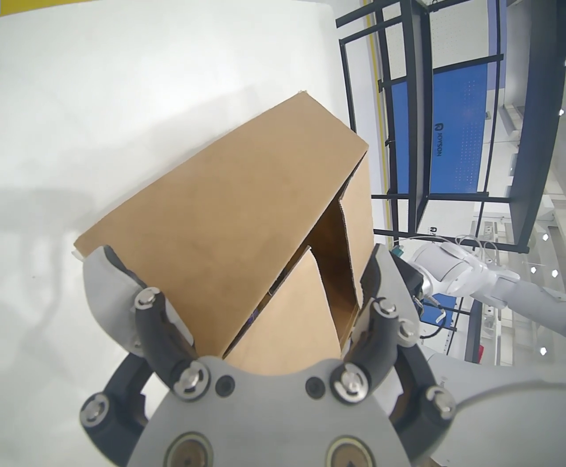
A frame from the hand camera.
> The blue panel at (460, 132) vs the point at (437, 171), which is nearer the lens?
the blue panel at (460, 132)
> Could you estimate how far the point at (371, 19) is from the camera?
2.02m
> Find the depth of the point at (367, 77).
2.18m
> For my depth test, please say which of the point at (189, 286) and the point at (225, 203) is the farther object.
the point at (225, 203)
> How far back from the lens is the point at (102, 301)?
0.08m
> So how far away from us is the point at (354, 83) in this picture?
2.02m
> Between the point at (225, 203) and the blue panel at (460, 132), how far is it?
3.11m
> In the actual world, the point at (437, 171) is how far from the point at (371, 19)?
1.84m
